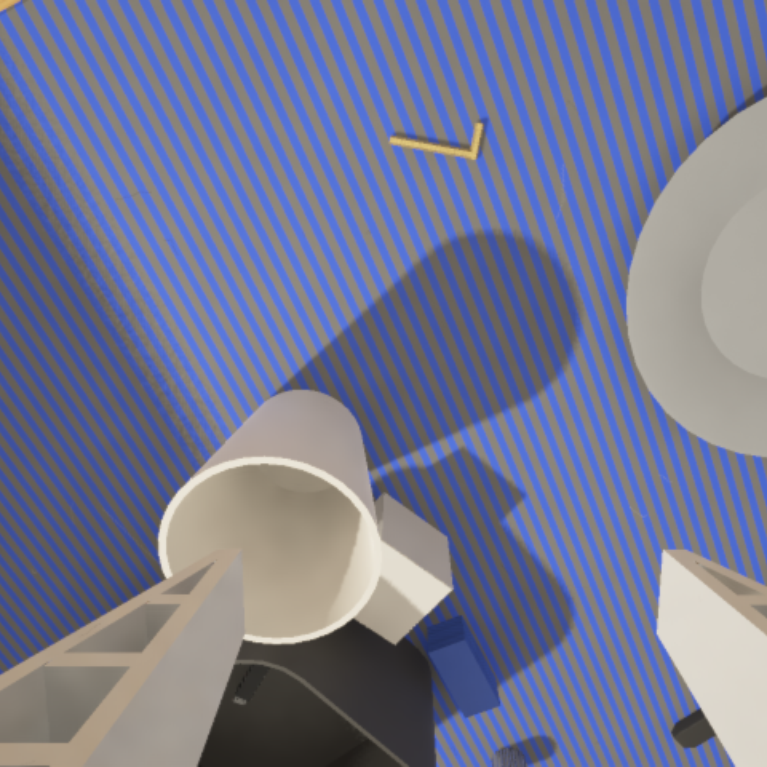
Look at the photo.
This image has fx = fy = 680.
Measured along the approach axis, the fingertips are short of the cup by 22.2 cm.
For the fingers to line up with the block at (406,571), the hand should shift 0.7 cm left.
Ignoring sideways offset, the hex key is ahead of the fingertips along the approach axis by 20.8 cm.
